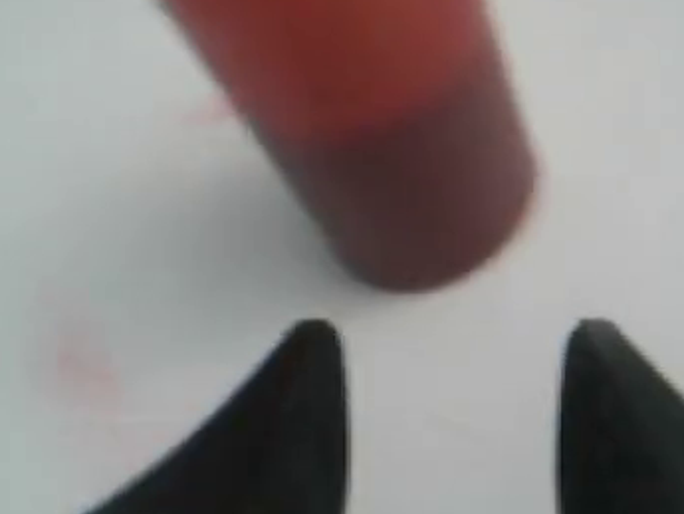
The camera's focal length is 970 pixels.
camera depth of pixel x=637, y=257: 11.0in
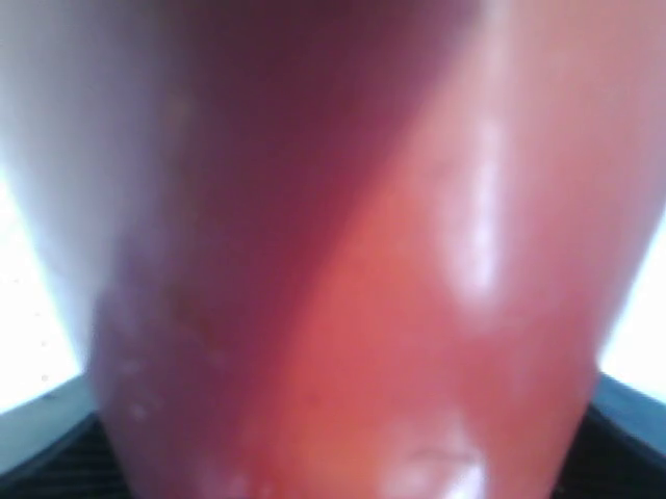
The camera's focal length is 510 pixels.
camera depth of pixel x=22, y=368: 17.7in
